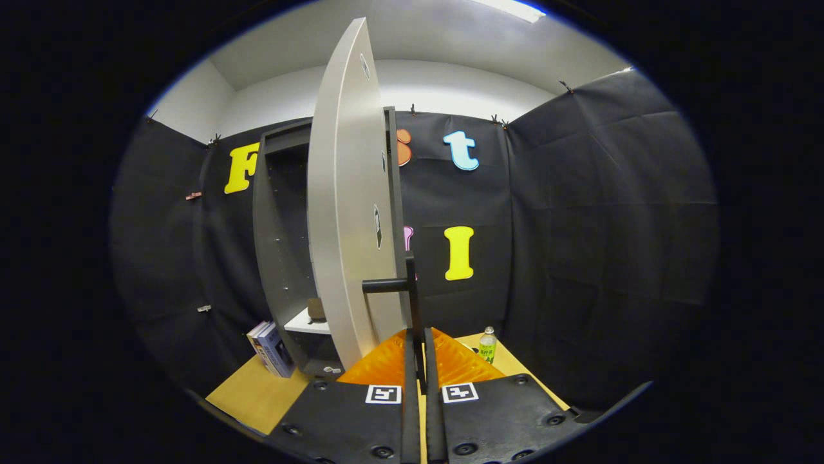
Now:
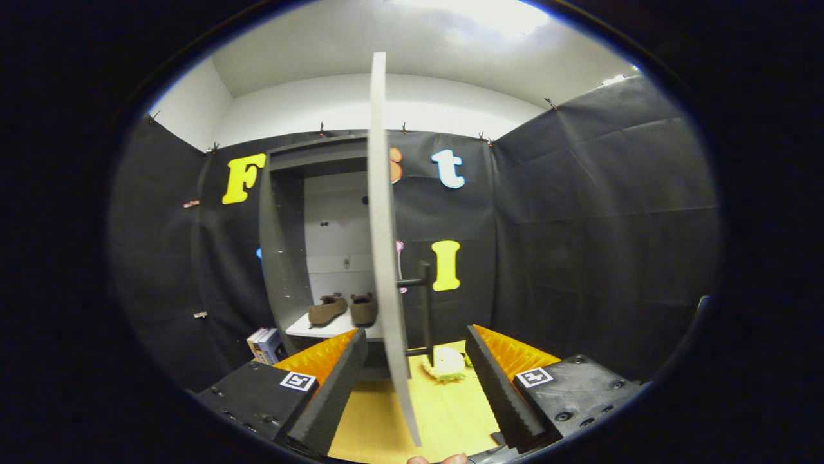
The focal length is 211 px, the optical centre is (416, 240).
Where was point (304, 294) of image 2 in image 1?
[306, 285]
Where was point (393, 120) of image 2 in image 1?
[400, 102]
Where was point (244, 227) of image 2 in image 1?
[246, 216]
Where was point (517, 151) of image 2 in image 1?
[533, 134]
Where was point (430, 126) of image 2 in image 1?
[440, 108]
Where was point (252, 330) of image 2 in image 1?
[254, 324]
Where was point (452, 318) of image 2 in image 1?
[467, 308]
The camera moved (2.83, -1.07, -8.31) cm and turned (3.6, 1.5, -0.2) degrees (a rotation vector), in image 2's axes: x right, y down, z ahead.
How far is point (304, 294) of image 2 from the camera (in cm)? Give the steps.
Match in image 1: (306, 285)
Lens distortion: too large to triangulate
Depth by eye ≈ 67.4 cm
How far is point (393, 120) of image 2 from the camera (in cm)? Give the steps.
Match in image 1: (400, 102)
Lens distortion: too large to triangulate
Depth by eye ≈ 104.2 cm
